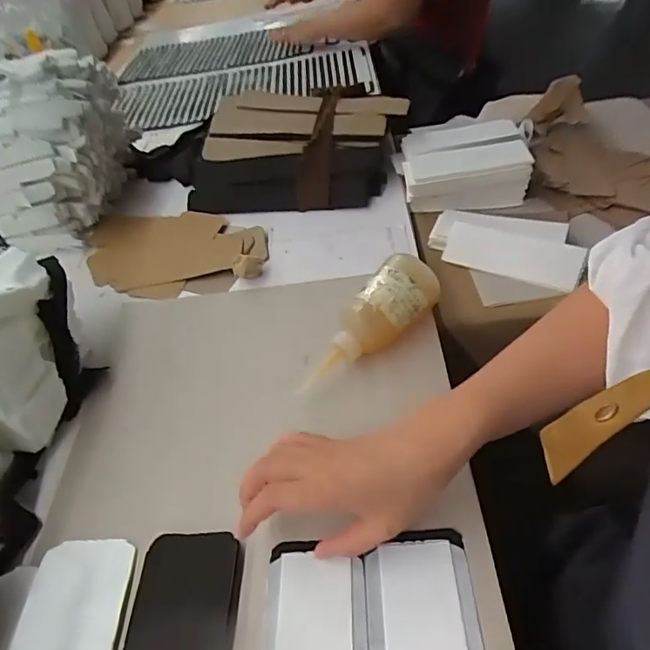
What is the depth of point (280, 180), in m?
0.717
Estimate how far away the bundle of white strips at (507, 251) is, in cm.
60.8
